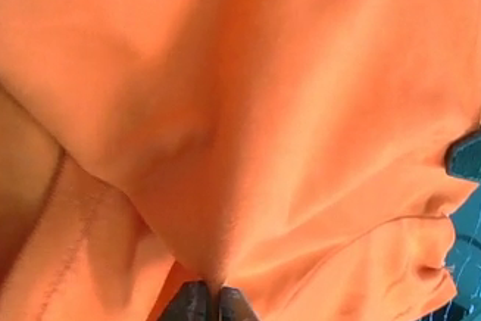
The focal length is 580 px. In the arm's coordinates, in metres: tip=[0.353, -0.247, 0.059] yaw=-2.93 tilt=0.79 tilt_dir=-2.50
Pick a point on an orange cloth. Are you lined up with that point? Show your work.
Orange cloth: at (121, 83)
Going straight down, the gripper lands at: (168, 264)
Offset right in the image ≈ -0.003 m
Offset up in the image ≈ 0.050 m
Image right, in the arm's axes = (cos(yaw), sin(yaw)) = (cos(-2.93), sin(-2.93)) = (-0.978, -0.210)
Image up, in the arm's axes = (-sin(yaw), cos(yaw)) = (0.210, -0.978)
Move = offset right × image right + offset up × image up = -0.003 × (-0.978, -0.210) + 0.050 × (0.210, -0.978) = (0.013, -0.048) m
New position = tip + move = (0.353, -0.247) + (0.013, -0.048) = (0.366, -0.295) m
Distance to move = √(0.013² + (-0.048)²) = 0.050 m
Lined up (within 0.02 m)? 0.050 ≥ 0.02, so no
